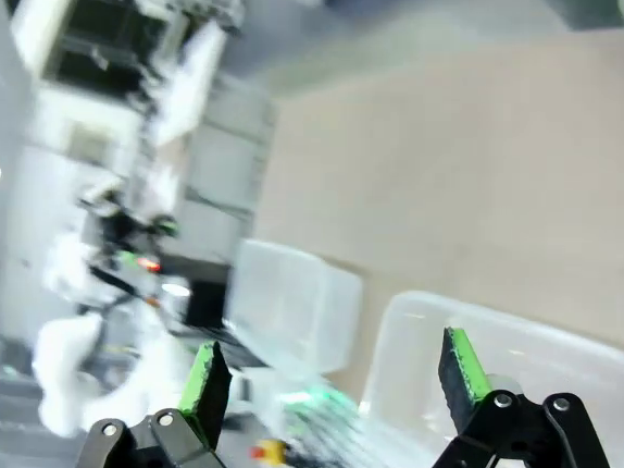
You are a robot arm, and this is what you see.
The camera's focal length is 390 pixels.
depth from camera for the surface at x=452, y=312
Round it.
50 centimetres
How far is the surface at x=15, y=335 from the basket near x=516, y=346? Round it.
547 centimetres
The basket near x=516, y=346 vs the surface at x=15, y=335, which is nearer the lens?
The basket near x=516, y=346
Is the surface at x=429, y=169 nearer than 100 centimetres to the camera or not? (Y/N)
Y
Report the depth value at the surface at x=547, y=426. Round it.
9 centimetres
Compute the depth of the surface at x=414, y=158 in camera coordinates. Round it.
62 centimetres
